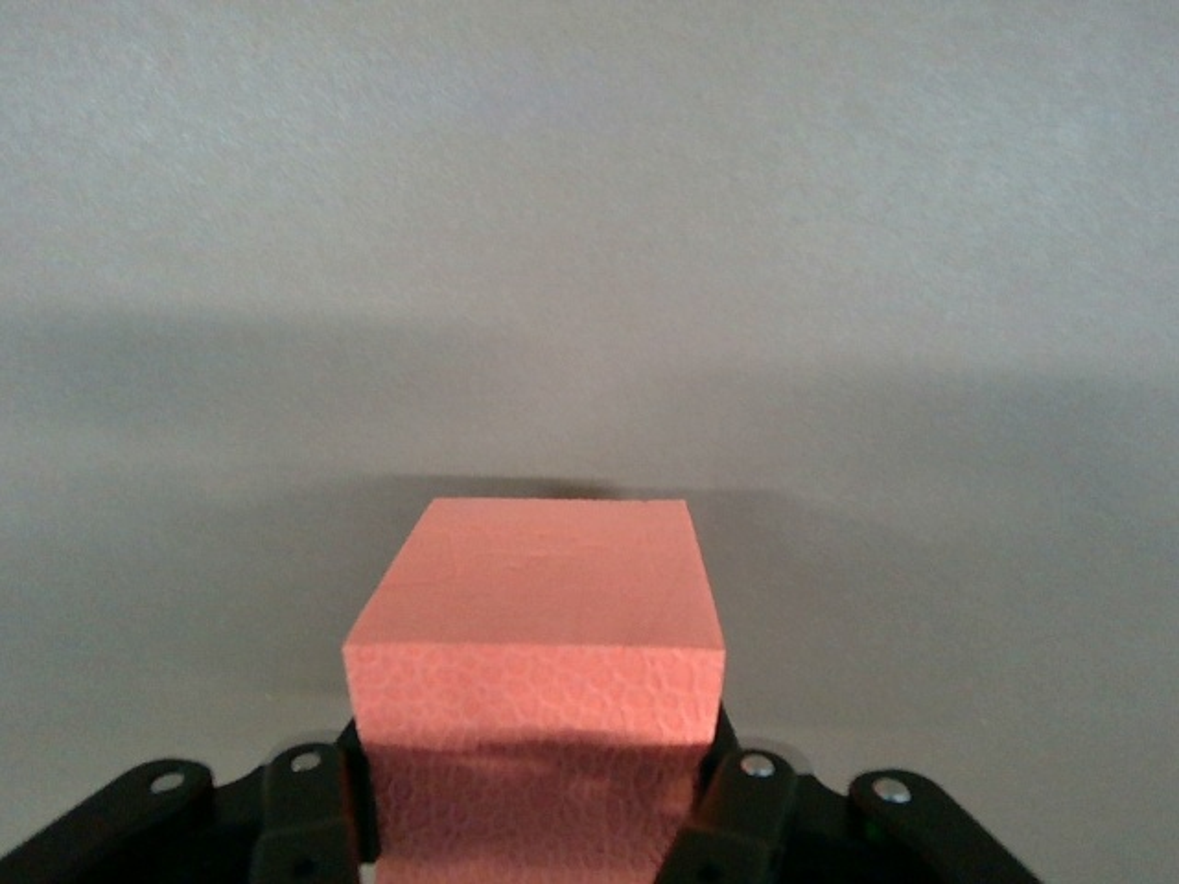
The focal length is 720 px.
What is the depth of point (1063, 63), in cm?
17.8
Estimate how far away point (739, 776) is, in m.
0.11
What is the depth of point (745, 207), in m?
0.19
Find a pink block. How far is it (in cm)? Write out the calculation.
Position in the image: (535, 652)
Edge pixels: (350, 691), (719, 691)
Size in the image = 719 - 350 = 369 px
True size ≈ 5.9 cm
Depth = focal length · true size / size in the image = 720 · 5.9 / 369 = 11.5 cm
